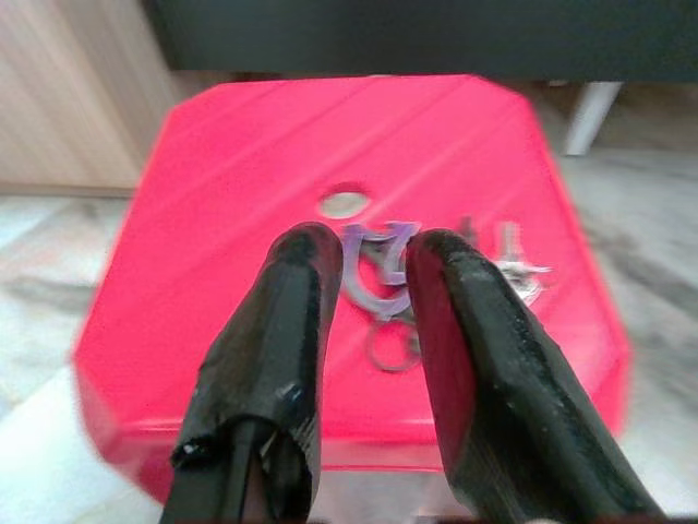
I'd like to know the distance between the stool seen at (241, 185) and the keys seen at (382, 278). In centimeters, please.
It's about 11.4 centimeters.

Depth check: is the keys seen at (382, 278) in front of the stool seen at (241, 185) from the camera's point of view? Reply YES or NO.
YES.

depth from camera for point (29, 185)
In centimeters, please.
I'd say 77.9 centimeters.

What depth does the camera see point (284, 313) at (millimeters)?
Approximately 63 millimeters.

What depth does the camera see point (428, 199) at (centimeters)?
The depth is 25.1 centimeters.

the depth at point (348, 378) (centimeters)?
18.4 centimeters or so.

